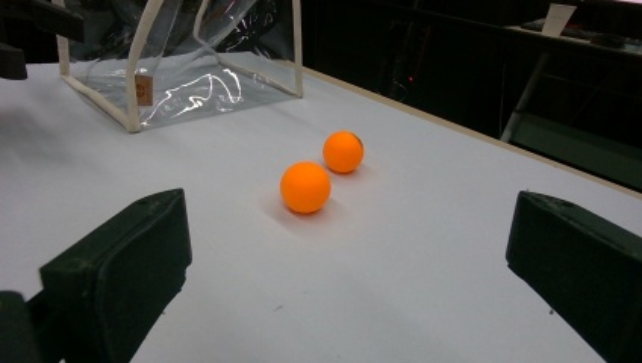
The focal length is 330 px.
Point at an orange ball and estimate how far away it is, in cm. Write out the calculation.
Location: (306, 185)
Opposite edges: (280, 187), (330, 187)
Size in pixels = 330 − 280 = 50 px
Actual size ≈ 3.8 cm
Distance from the camera = focal length × actual size ÷ size in pixels = 330 × 3.8 ÷ 50 = 25.1 cm
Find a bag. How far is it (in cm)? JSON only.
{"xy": [177, 61], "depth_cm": 37.7}
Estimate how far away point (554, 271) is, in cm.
7.5
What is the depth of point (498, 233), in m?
0.278
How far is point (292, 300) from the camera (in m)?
0.196
